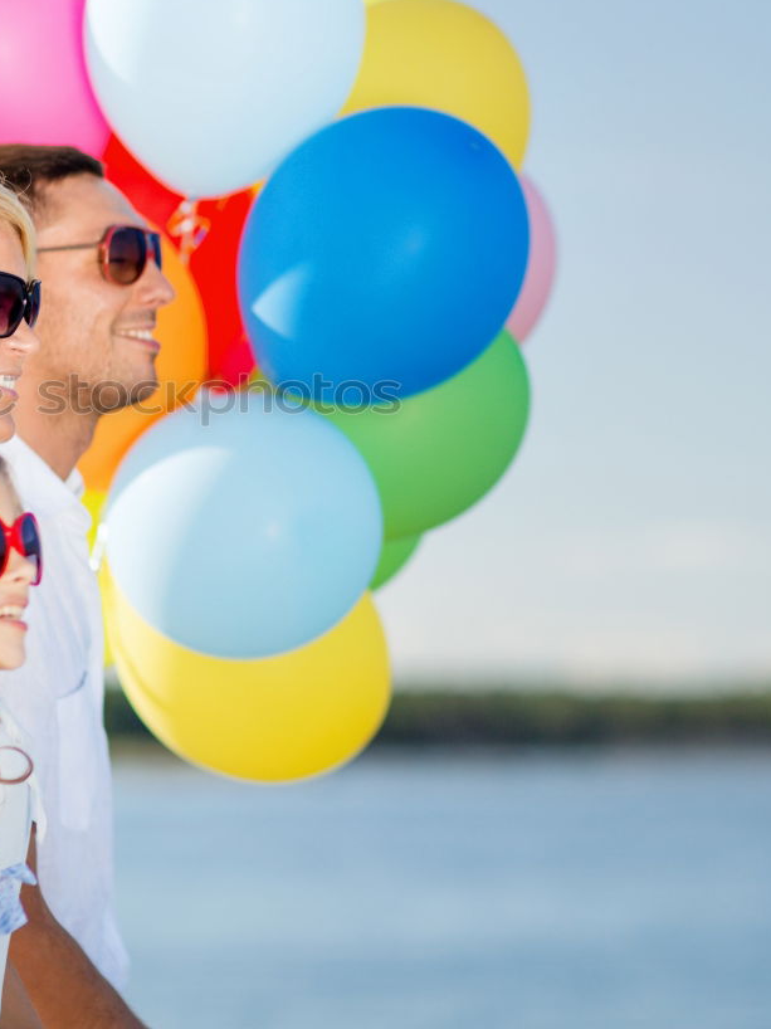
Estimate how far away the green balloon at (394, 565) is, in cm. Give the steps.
Opposite edges: (411, 536), (372, 591)
True size ≈ 15.4 cm
Size in pixels = √((411 − 372)² + (591 − 536)²) = 67 px
Focal length ≈ 1610 px
Distance from the camera = focal length × true size ÷ size in pixels = 1610 × 15.4 ÷ 67 = 370.1 cm
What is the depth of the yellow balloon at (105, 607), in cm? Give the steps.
Opposite edges: (95, 530), (112, 667)
True size ≈ 29.3 cm
Size in pixels = √((112 − 95)² + (667 − 530)²) = 138 px
Distance from the camera = focal length × true size ÷ size in pixels = 1610 × 29.3 ÷ 138 = 341.8 cm
